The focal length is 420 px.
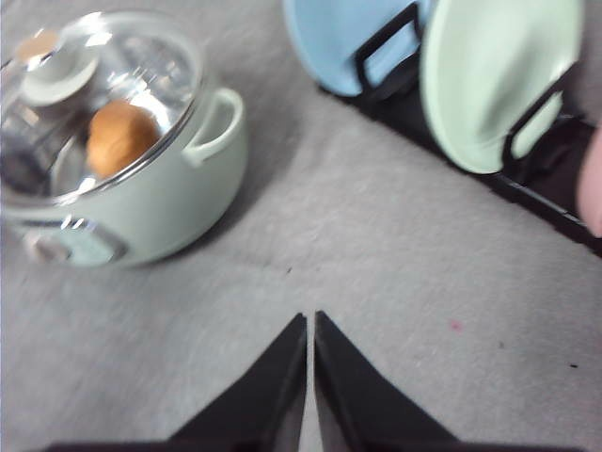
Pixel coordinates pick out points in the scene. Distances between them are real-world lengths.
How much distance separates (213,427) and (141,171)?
30.4cm

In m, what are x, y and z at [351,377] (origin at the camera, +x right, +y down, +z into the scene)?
(0.009, 0.031, 0.087)

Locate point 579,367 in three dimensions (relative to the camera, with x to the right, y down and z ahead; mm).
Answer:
(211, 111, 333)

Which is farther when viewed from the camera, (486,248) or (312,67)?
(312,67)

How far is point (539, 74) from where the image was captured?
0.410m

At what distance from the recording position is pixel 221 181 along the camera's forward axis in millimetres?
411

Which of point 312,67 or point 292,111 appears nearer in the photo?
point 312,67

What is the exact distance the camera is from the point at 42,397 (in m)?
0.401

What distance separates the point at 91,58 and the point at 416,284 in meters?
0.346

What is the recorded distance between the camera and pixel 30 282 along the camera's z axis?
0.470m

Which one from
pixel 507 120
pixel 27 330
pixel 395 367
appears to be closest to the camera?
pixel 395 367

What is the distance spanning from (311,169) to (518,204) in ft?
0.700

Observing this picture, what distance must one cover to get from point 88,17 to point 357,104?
0.979 ft

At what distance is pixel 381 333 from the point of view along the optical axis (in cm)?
37.3

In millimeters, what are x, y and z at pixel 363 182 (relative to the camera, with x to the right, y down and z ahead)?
(58, -46, 455)

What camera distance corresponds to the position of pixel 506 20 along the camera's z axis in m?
0.385

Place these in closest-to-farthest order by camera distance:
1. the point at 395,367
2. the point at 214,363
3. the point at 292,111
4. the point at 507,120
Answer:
the point at 395,367
the point at 214,363
the point at 507,120
the point at 292,111

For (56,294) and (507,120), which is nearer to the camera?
(507,120)

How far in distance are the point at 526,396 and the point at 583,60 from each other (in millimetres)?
381

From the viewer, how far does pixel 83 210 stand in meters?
0.342

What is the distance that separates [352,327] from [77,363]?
0.876ft

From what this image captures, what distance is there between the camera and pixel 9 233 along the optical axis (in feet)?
1.681

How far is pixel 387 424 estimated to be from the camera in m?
0.071
